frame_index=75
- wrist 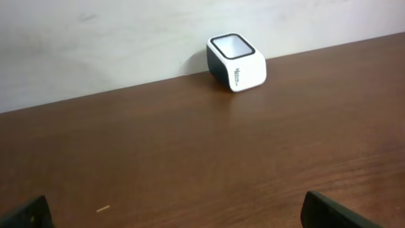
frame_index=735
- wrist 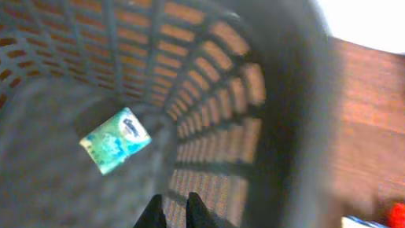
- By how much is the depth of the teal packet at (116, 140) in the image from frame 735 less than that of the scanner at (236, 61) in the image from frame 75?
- 20.1 cm
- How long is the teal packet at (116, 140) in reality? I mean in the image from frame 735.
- 7.1 cm
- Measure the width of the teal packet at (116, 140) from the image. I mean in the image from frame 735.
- 5.1 cm
